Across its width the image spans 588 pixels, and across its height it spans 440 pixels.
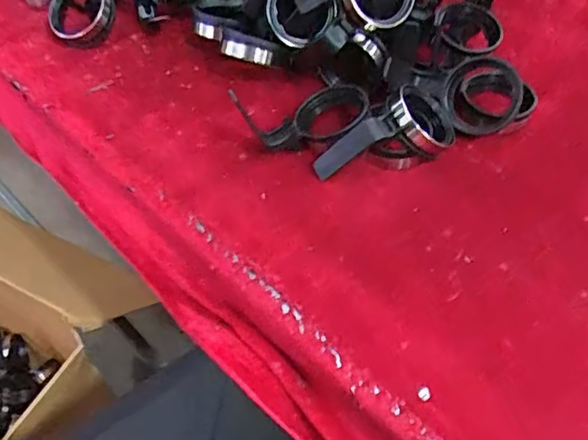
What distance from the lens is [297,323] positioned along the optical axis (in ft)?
1.371

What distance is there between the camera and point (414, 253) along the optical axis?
47.2cm

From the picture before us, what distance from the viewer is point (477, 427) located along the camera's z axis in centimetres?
37.7

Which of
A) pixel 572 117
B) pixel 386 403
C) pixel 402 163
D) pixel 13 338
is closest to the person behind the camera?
pixel 386 403

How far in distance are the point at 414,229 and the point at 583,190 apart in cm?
16.9

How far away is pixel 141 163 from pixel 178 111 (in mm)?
86

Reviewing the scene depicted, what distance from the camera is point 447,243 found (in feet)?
1.566

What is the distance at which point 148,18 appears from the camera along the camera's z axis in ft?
2.336

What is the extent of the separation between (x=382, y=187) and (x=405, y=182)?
0.024 metres

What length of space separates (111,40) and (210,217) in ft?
1.032

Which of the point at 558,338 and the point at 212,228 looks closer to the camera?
the point at 558,338

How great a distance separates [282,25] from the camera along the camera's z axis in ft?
2.030

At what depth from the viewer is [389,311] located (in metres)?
0.436

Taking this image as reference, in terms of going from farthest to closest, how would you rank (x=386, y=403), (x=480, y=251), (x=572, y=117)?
(x=572, y=117) > (x=480, y=251) > (x=386, y=403)

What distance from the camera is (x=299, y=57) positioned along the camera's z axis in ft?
1.941

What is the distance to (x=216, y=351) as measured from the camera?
1.531 feet

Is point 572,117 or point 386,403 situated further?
point 572,117

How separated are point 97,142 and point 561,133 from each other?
0.449m

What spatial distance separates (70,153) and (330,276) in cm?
30.1

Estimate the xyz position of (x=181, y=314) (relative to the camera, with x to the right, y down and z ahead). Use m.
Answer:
(-0.099, 0.084, 0.514)

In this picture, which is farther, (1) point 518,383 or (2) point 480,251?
(2) point 480,251

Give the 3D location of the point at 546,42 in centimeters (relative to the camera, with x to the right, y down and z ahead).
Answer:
(29.6, -20.8, 68.0)

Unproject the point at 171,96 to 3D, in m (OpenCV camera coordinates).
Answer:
(-0.129, -0.130, 0.608)
